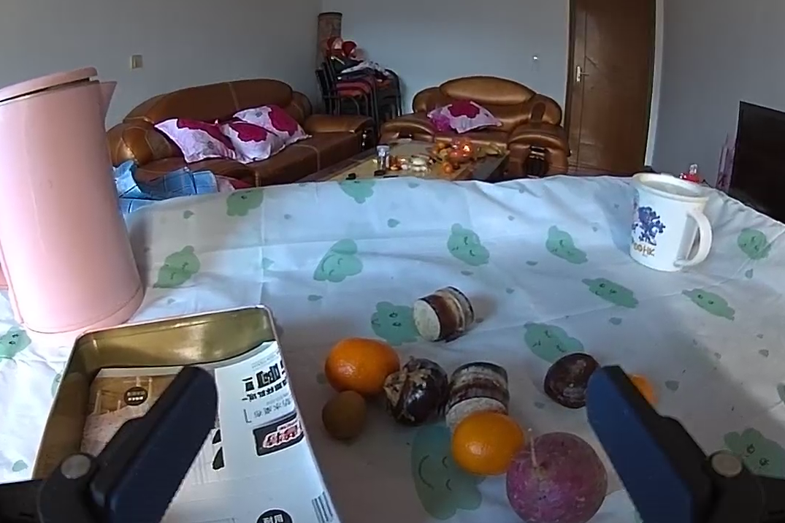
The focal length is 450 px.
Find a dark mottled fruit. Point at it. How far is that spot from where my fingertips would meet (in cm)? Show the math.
Where the fingertips would meet: at (399, 359), depth ≈ 13.1 cm
Dark mottled fruit: at (414, 388), depth ≈ 24.6 cm
Forward = object depth - fingertip depth = 24.6 - 13.1 = 11.5 cm
Right of the fingertips ≈ 0.8 cm
Down from the fingertips ≈ 4.9 cm
Straight-line distance = √(forward² + right² + down²) = √(11.5² + 0.8² + 4.9²) = 12.5 cm
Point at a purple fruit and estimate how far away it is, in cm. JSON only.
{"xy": [554, 481], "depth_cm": 16.9}
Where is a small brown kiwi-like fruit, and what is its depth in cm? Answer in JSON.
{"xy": [343, 414], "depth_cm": 24.5}
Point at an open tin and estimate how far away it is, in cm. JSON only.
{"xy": [171, 341], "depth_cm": 28.7}
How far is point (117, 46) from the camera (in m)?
2.205
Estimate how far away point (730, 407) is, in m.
0.245
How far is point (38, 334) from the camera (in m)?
0.302
